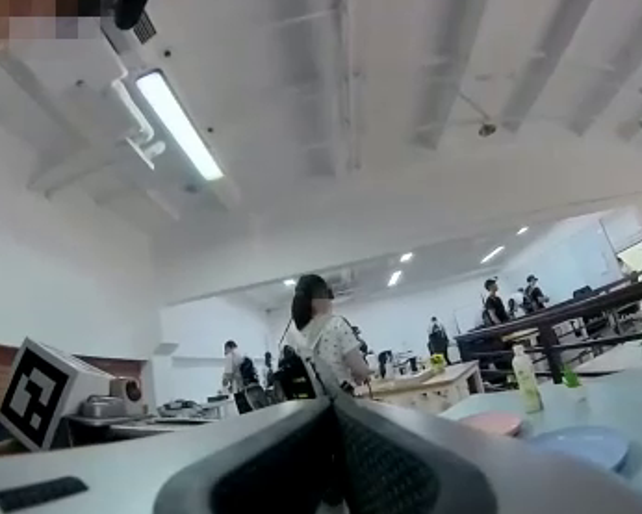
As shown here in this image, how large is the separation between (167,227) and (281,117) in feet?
7.166

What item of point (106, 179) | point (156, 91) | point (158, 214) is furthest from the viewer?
point (158, 214)

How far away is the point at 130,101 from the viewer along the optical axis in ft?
4.781

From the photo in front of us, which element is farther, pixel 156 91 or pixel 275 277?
pixel 275 277

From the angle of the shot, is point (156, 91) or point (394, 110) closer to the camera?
point (156, 91)

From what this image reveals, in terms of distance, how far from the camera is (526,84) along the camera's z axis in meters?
2.779

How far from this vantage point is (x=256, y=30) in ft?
5.781

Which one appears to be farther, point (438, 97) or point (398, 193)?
point (398, 193)

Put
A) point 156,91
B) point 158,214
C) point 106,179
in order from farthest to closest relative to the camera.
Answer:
point 158,214 → point 106,179 → point 156,91

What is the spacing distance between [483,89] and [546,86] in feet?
3.371

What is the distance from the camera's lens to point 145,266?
3.277 m

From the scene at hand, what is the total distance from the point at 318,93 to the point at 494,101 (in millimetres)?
2440

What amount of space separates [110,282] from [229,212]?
1.666 m

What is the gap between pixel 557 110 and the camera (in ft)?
10.341

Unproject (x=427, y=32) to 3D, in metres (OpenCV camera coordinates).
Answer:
(0.970, -2.096, 2.078)

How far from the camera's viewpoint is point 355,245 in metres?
3.350

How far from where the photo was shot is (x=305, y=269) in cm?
331.6

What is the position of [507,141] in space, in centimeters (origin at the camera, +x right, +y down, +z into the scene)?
(278.0, -173.7, 352.0)

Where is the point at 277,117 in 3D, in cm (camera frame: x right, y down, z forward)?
(-44.3, -138.7, 260.9)

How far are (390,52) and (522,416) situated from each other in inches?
113.03

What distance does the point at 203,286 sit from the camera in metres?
3.322

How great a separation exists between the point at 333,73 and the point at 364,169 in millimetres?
1506

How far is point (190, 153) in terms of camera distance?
206.3 centimetres
